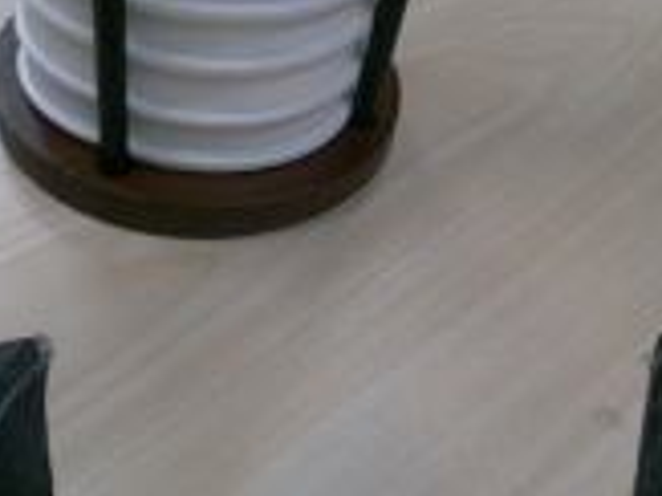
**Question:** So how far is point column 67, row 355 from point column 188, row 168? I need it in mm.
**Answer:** 52mm

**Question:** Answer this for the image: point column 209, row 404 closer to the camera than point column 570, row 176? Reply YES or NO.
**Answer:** YES

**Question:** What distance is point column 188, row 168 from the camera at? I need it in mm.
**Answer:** 200mm

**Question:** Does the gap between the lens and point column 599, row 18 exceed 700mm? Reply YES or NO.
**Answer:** NO

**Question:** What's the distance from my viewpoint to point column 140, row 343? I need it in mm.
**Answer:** 180mm

